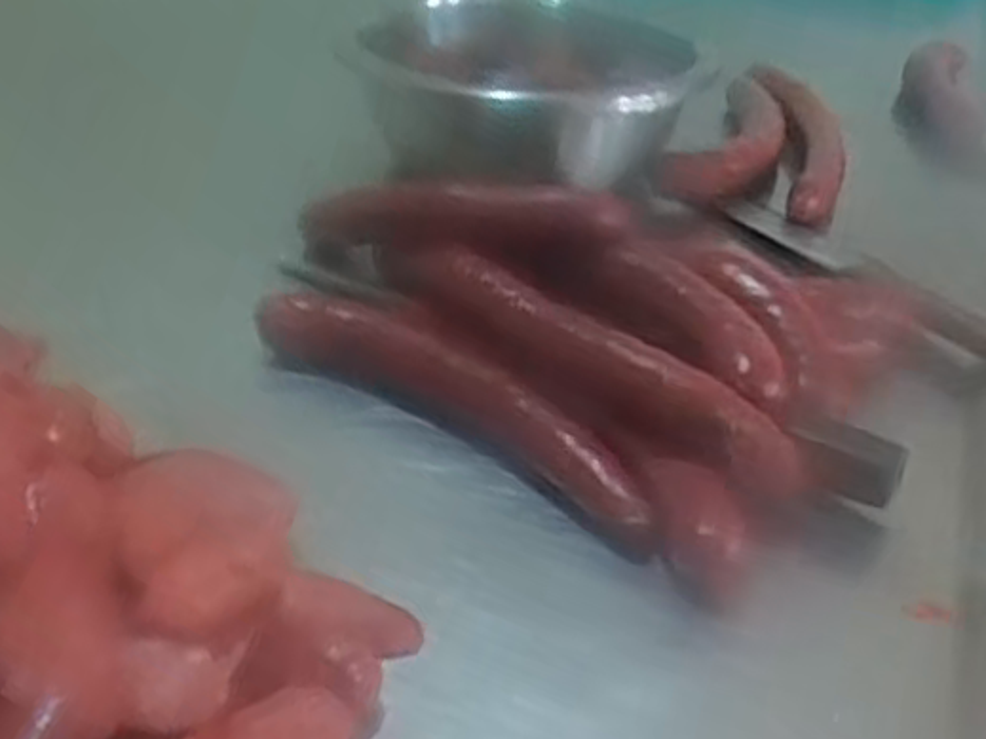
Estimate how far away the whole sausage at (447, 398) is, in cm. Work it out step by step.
Edges: (263, 301), (653, 523)
Physical span ≈ 23.4 cm
Span in the image = √((653 − 263)² + (523 − 301)²) = 449 px
Focal length ≈ 1200 px
Depth = focal length × physical span ÷ span in the image = 1200 × 23.4 ÷ 449 = 62.5 cm
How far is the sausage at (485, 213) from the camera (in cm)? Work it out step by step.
Edges: (302, 213), (628, 213)
Physical span ≈ 19.1 cm
Span in the image = 628 − 302 = 326 px
Depth = focal length × physical span ÷ span in the image = 1200 × 19.1 ÷ 326 = 70.3 cm
